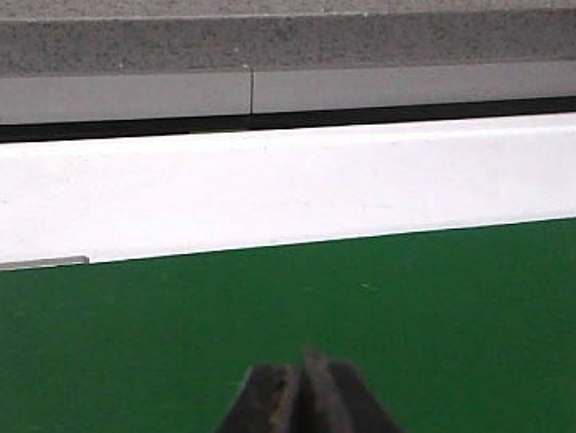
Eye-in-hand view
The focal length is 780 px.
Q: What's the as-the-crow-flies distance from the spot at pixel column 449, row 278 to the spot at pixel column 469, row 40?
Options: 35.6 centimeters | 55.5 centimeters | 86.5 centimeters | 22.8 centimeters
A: 22.8 centimeters
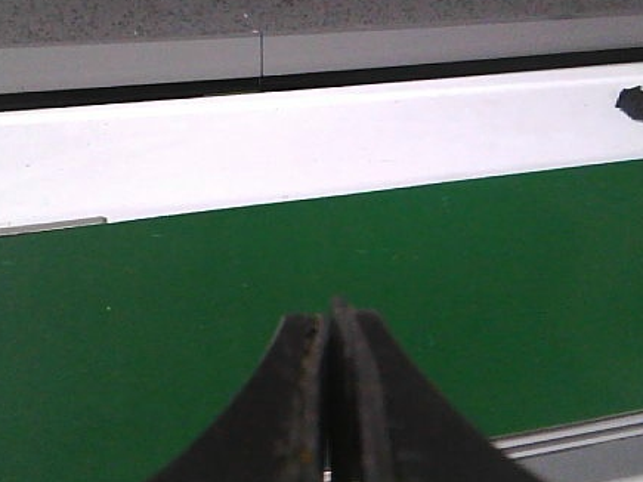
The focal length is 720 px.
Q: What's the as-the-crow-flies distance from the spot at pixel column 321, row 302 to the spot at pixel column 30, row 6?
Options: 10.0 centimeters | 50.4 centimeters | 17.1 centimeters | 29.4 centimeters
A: 29.4 centimeters
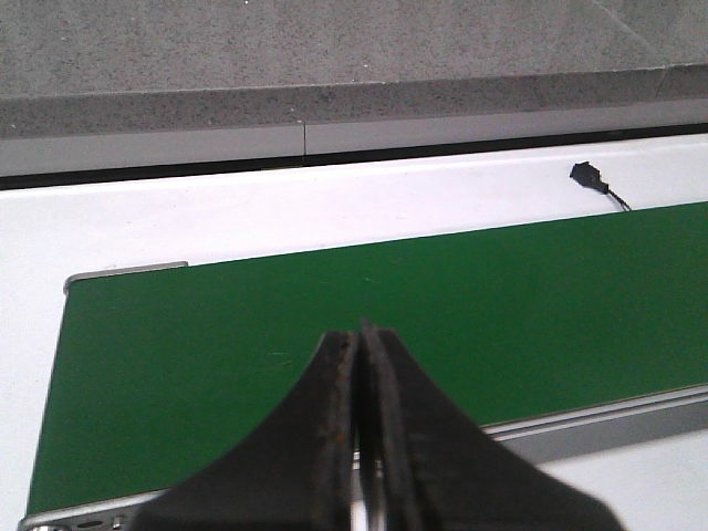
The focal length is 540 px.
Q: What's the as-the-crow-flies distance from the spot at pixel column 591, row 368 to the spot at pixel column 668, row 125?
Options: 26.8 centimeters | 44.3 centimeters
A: 44.3 centimeters
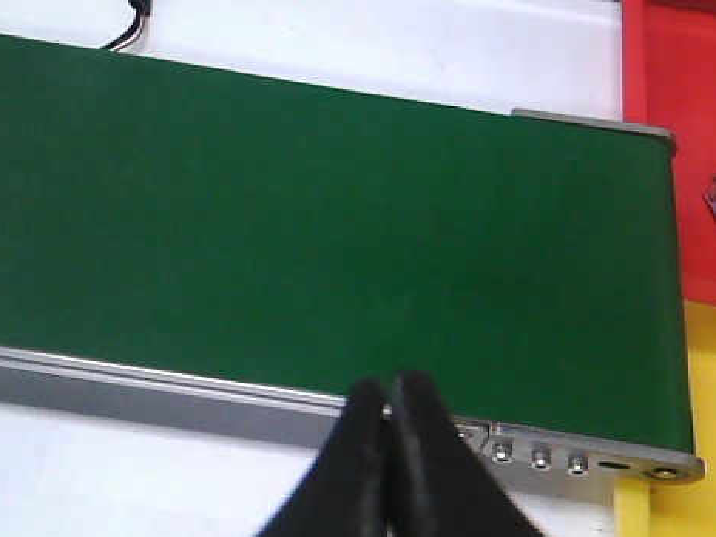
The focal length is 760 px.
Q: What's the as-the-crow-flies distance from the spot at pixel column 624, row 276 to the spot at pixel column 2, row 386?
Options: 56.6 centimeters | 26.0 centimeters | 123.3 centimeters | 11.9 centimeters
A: 26.0 centimeters
